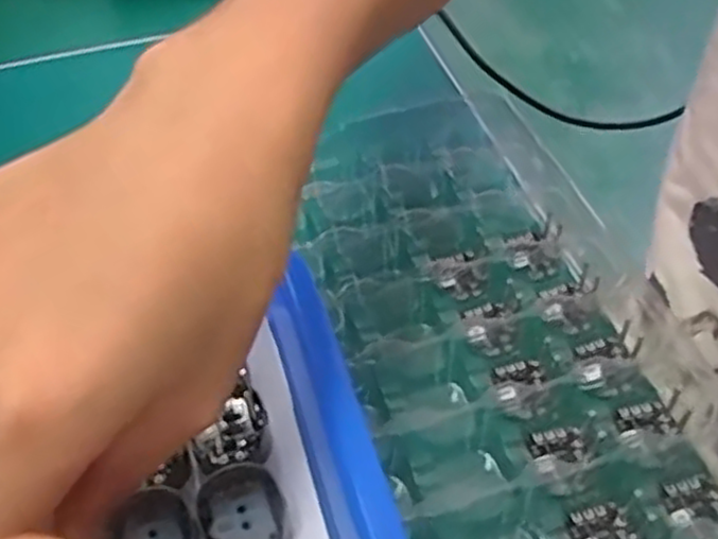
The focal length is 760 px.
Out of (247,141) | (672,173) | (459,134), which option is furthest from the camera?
(459,134)

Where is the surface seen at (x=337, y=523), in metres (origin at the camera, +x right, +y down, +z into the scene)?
(-0.006, 0.073, 0.215)

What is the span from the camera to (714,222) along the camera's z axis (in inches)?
11.85

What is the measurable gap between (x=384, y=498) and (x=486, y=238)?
0.482 feet

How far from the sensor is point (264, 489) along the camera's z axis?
0.219 metres

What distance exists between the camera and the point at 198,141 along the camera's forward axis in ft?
0.533

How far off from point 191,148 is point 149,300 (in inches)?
1.36

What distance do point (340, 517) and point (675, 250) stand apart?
0.188 meters

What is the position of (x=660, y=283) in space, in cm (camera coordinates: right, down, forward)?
(12.7, 0.6, 32.8)

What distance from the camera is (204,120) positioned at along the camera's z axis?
0.543 feet

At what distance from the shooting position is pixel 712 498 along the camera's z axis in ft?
0.810

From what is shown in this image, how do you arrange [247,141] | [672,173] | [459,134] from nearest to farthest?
[247,141], [672,173], [459,134]

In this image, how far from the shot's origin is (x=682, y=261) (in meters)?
0.319

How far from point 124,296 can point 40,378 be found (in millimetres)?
22

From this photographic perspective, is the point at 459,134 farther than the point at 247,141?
Yes

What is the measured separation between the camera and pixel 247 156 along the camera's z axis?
16.8 cm

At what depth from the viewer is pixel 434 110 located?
0.358m

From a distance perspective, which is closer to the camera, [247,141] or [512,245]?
[247,141]

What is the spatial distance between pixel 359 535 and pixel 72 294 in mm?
107

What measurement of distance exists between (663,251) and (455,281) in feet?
0.287

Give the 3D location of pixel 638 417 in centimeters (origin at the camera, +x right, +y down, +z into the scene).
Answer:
(9.7, 5.2, 26.8)

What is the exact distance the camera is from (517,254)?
1.061 feet
